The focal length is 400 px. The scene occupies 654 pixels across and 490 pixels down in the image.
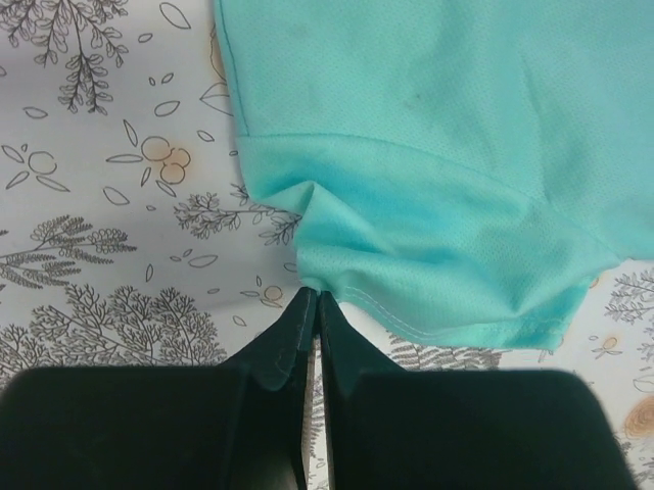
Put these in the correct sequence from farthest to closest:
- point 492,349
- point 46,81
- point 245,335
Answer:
1. point 492,349
2. point 245,335
3. point 46,81

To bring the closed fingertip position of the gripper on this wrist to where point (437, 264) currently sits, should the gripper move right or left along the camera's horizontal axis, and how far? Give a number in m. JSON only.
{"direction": "right", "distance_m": 0.052}

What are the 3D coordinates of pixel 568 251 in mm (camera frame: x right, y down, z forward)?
(113, 1, 179)

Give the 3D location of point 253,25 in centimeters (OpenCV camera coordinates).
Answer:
(-2.1, -7.2, 12.7)

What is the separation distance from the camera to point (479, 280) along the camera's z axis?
17.8 cm

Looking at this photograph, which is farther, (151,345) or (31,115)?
(151,345)

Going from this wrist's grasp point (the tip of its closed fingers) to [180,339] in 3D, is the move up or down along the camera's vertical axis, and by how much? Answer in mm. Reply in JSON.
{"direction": "down", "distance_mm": 20}

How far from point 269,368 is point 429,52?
4.89 inches

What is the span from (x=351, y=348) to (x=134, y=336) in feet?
0.373

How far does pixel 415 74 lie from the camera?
14.5 cm

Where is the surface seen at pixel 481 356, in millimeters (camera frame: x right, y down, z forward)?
(86, 57, 210)

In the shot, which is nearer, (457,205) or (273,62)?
(273,62)

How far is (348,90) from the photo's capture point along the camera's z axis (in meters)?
0.143

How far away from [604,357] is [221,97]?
0.251 m

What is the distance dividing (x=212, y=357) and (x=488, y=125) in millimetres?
150

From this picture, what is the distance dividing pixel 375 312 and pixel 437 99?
0.299 ft

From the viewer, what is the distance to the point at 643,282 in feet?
0.698

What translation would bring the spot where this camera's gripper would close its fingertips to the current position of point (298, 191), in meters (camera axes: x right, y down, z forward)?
(-0.006, -0.039, 0.001)

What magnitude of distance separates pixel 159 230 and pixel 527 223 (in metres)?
0.153

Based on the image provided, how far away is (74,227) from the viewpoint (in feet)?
0.464

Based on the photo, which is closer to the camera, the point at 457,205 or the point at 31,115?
the point at 31,115

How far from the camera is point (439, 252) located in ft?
0.568

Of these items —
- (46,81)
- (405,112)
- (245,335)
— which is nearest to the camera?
(46,81)

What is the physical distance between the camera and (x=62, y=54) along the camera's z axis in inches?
4.74

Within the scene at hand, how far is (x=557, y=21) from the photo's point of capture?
14.8cm

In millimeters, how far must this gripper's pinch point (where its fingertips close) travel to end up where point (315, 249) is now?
18

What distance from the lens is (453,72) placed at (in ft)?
0.478
